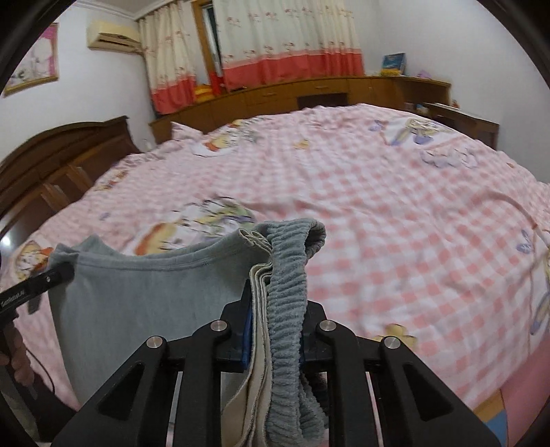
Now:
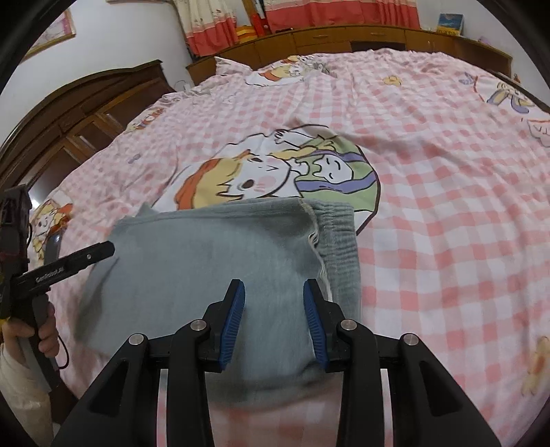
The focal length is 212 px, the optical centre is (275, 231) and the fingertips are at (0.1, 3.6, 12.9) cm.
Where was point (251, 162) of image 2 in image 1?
[182, 227]
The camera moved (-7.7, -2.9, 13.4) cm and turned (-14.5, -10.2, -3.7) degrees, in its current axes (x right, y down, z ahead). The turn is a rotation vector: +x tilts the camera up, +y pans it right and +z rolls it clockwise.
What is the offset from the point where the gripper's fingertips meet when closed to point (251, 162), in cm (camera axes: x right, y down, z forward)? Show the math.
In image 1: (182, 227)
Lens distortion: too large to triangulate
Estimated depth ~ 26.0 cm
Right of the camera ~ -3.0 cm
Down from the camera ~ -8.7 cm
Offset = (right, down, depth) - fingertips = (-3.0, -8.7, 26.0) - (0.1, 3.6, 12.9) = (-3.1, -12.3, 13.1) cm
Is that point where the fingertips would close? no
